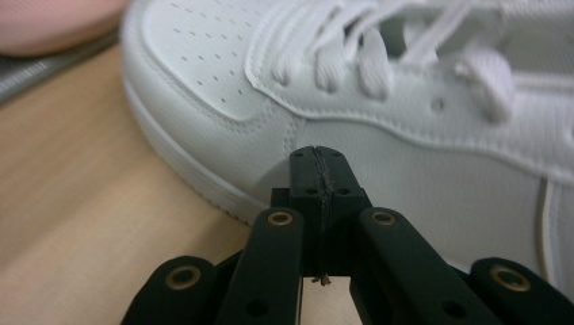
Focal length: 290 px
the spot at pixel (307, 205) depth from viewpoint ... 7.9 centimeters
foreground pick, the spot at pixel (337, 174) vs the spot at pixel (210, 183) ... The spot at pixel (337, 174)
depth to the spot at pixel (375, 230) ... 6.7 centimeters
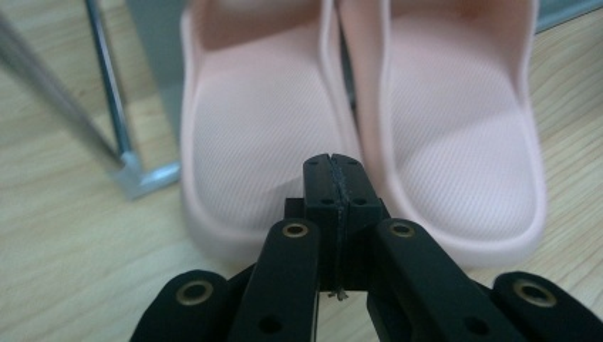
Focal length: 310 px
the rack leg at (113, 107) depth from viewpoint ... 20.1 centimeters
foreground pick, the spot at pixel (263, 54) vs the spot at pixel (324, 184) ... The spot at pixel (324, 184)
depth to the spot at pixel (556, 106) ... 20.5 centimeters
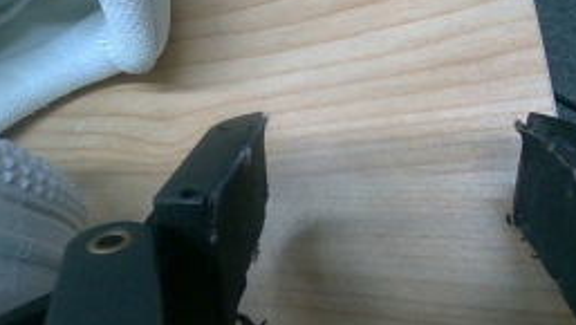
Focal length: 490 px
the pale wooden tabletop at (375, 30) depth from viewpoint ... 13.7 centimeters
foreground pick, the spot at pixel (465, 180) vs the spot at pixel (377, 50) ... The spot at pixel (465, 180)
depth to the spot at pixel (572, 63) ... 76.4 centimeters
